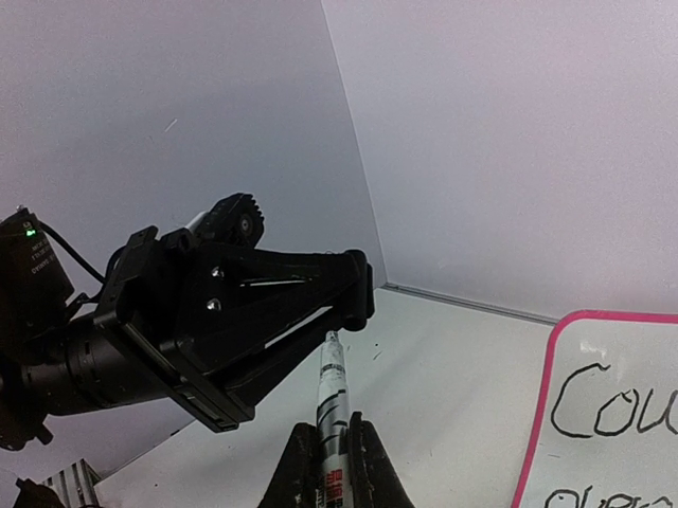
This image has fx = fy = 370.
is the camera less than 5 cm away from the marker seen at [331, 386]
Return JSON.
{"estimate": false}
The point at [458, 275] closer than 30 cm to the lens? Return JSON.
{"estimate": false}
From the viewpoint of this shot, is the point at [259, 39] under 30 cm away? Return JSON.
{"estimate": false}
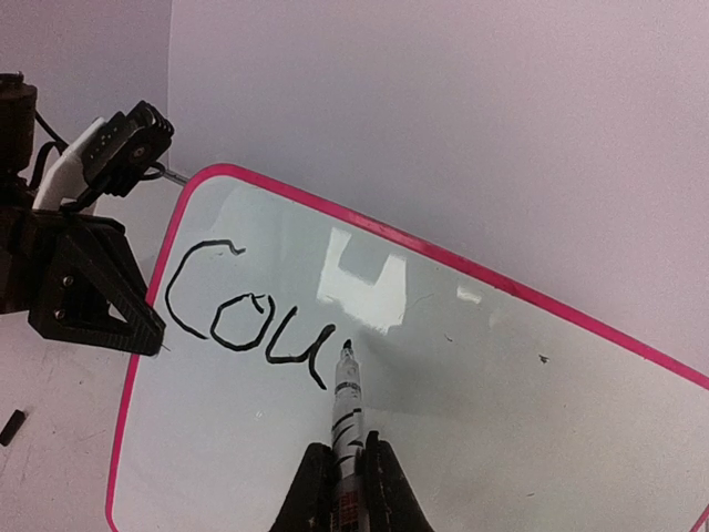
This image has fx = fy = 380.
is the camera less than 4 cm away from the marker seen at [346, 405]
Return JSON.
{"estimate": false}
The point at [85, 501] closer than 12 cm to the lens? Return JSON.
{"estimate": false}
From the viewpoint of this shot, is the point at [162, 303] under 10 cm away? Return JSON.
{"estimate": false}
